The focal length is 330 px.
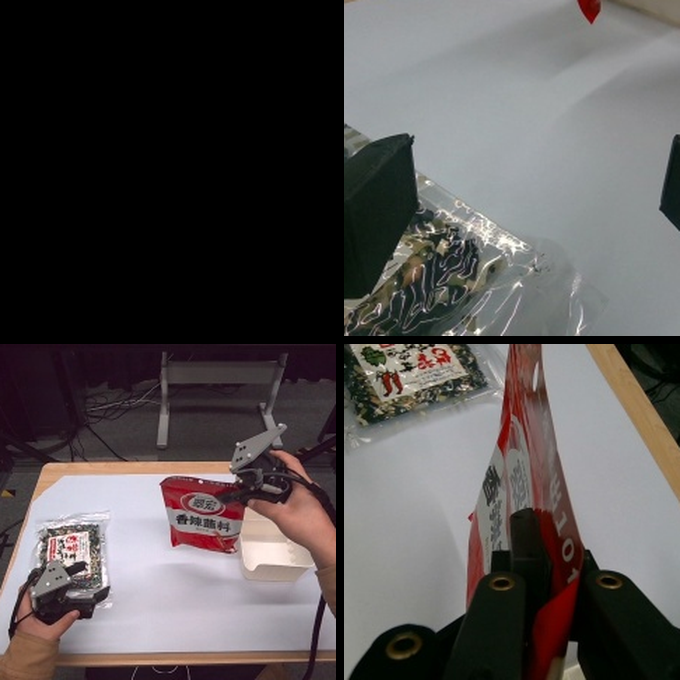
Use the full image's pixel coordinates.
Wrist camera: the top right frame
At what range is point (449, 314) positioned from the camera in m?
0.138

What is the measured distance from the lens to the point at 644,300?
0.504ft

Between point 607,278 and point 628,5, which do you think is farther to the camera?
point 628,5

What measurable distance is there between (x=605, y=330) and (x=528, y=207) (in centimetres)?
7.6

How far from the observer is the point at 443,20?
356mm

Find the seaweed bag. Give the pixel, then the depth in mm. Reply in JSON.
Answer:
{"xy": [451, 281], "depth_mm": 148}

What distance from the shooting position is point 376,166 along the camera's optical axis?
83mm

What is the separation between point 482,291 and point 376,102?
17.9cm

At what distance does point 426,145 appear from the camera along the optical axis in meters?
0.223

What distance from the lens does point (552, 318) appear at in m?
0.145

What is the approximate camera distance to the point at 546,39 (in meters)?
0.330

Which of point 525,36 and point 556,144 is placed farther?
point 525,36

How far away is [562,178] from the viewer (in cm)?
20.5

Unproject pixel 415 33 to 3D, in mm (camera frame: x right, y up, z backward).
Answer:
(-99, 137, -333)

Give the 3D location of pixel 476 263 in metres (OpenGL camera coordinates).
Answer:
(-0.017, -0.046, -0.155)

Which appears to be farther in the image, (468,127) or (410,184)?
(468,127)

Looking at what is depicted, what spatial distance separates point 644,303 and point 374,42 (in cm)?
32.1

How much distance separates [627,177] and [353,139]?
17.6 centimetres
